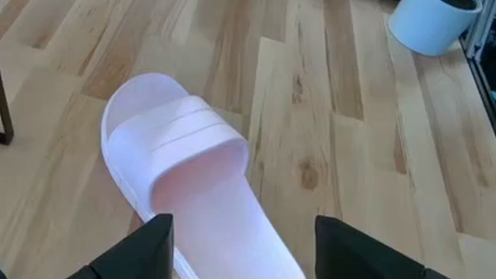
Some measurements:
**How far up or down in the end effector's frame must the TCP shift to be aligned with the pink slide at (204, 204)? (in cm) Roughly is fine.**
Move the gripper 9 centimetres down.

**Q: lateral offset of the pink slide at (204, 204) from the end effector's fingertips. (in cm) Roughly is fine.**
Close to 2 centimetres left.

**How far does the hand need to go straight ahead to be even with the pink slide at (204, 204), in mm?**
About 216 millimetres along the axis.

